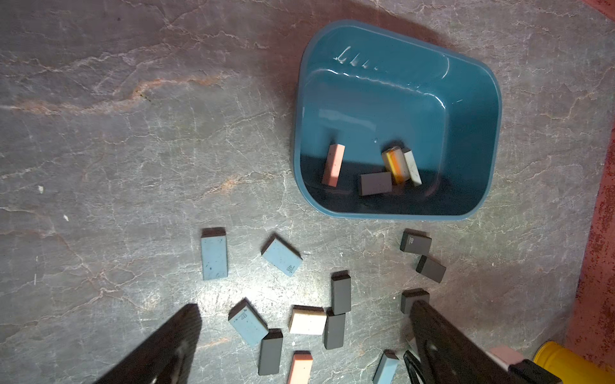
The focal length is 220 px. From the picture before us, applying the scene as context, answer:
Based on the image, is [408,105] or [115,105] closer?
[115,105]

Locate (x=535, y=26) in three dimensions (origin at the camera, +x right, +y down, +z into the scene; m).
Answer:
(0.367, -0.245, 0.343)

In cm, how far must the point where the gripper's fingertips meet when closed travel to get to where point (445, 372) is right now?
5.5

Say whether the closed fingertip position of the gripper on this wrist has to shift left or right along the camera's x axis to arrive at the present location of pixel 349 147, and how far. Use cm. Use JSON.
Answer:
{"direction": "right", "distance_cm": 5.5}

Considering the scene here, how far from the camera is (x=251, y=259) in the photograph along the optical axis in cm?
25.0

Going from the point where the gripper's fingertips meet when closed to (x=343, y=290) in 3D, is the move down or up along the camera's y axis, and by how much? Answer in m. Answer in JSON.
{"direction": "down", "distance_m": 0.070}

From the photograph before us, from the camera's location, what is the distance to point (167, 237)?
0.22 m

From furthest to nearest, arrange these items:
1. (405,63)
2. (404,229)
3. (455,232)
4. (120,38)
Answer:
1. (455,232)
2. (404,229)
3. (405,63)
4. (120,38)

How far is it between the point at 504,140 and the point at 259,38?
0.40 metres

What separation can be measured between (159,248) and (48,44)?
188 millimetres

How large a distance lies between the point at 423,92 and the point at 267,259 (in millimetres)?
285

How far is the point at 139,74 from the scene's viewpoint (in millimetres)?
201

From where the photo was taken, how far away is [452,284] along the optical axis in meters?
0.35

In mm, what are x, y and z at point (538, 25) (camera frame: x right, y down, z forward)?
(375, -248, 345)

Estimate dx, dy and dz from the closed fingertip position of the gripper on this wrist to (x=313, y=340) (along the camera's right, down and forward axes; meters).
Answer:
(0.011, 0.135, 0.190)

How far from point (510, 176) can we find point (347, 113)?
320mm

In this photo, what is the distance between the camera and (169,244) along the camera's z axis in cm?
22.4

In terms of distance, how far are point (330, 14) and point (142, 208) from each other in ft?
0.93

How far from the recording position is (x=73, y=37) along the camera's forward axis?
185mm

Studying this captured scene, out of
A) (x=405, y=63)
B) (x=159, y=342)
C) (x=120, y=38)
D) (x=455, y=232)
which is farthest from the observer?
(x=455, y=232)

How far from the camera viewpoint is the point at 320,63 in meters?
0.24

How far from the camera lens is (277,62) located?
9.29 inches

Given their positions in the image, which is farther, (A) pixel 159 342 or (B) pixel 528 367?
(B) pixel 528 367

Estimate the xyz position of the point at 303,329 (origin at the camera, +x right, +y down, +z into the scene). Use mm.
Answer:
(-2, 161, 269)

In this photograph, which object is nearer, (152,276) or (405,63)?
(152,276)

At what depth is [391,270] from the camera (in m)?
0.31

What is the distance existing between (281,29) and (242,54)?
5.1cm
